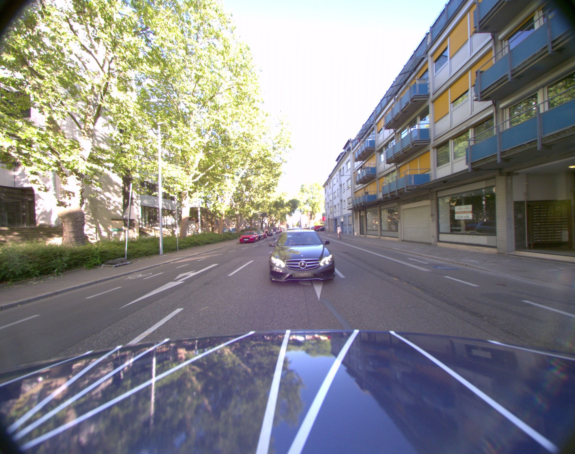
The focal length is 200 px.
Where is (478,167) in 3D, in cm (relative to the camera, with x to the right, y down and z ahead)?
(731, -237, 776)

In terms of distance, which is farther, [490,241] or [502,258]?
[490,241]

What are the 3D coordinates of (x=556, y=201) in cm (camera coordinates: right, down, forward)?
(1096, -115, 828)

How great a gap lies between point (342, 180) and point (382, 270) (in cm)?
2972

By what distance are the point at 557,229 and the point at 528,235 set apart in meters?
0.95

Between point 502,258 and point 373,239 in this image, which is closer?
point 502,258

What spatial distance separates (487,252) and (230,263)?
474 inches

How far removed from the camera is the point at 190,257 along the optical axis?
13224 millimetres

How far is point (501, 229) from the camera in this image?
8334 mm

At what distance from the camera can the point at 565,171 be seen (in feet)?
24.5

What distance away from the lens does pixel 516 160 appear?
6.59 m

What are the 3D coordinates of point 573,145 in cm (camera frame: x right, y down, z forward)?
(760, -223, 539)

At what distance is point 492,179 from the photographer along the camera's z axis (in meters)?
8.74

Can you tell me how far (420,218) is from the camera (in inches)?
545

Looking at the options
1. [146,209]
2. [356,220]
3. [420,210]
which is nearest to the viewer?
[420,210]

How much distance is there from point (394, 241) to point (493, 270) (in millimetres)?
10860

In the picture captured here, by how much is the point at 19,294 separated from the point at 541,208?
18272mm

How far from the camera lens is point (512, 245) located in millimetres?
8106

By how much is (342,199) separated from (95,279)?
33.4 meters

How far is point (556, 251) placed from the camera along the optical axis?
8230 mm

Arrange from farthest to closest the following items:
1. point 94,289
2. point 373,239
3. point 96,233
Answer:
point 373,239 > point 96,233 > point 94,289

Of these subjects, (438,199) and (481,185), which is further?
(438,199)

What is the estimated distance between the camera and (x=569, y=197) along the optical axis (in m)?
8.01
